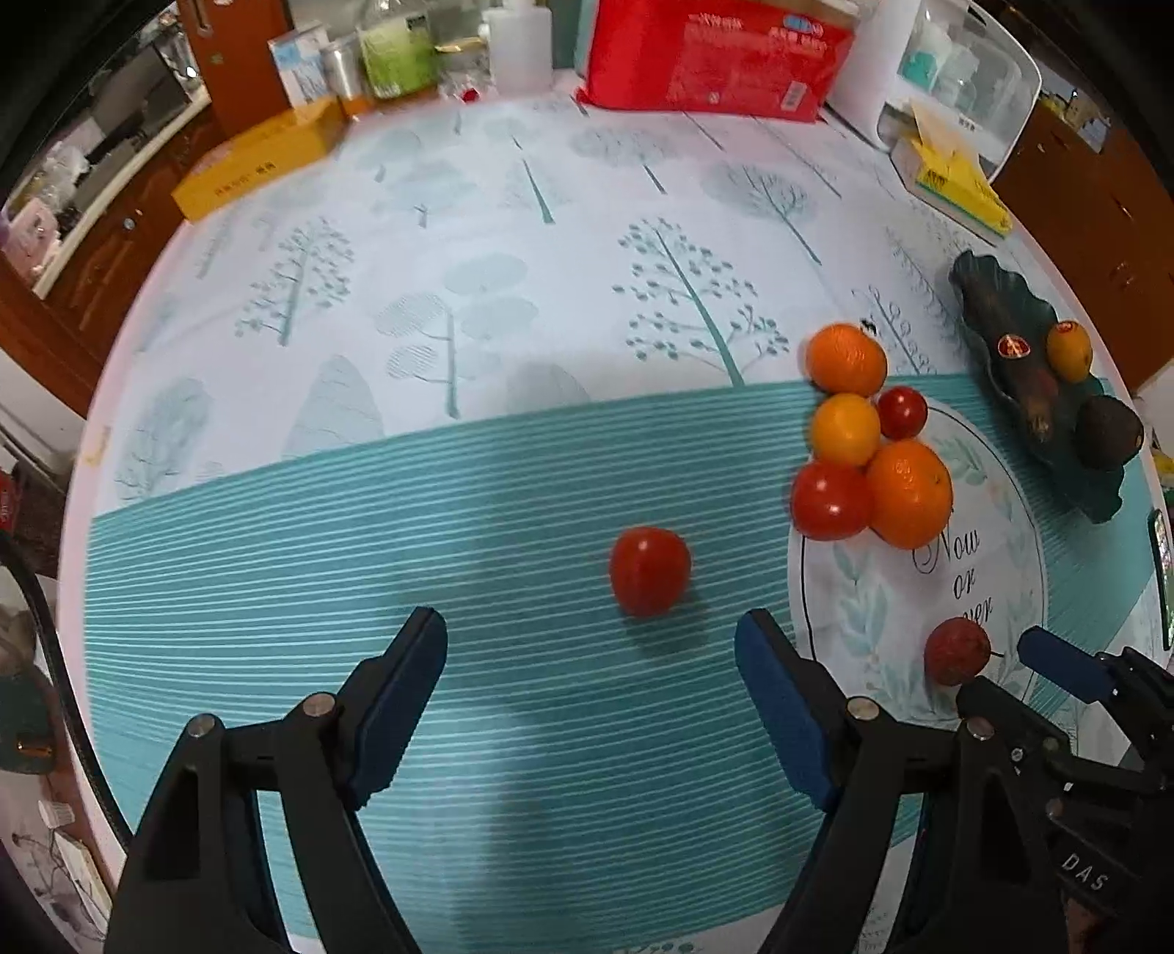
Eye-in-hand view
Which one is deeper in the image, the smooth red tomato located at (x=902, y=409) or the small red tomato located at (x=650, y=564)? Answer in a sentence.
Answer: When the small red tomato located at (x=650, y=564) and the smooth red tomato located at (x=902, y=409) are compared by camera distance, the farther is the smooth red tomato.
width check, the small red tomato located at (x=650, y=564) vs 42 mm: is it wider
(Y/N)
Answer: N.
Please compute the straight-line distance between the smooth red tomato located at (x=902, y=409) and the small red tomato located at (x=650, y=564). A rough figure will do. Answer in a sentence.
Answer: The distance from the smooth red tomato located at (x=902, y=409) to the small red tomato located at (x=650, y=564) is 6 in.
